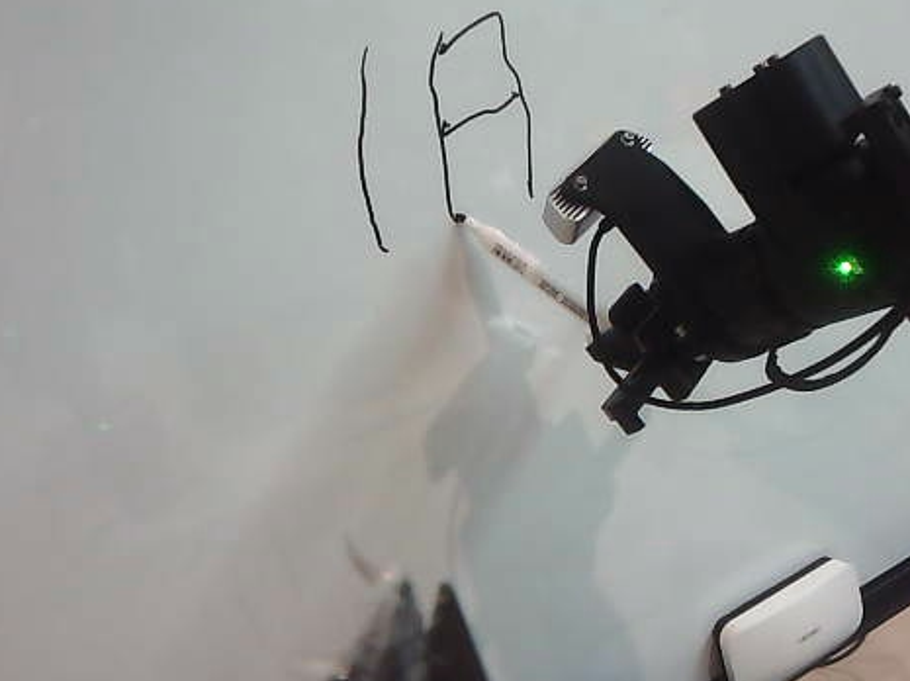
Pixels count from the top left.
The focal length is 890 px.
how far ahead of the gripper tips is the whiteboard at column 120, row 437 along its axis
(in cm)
roughly 31.3 cm
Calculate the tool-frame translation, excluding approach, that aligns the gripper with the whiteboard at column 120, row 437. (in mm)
204 mm to the left and 241 mm down
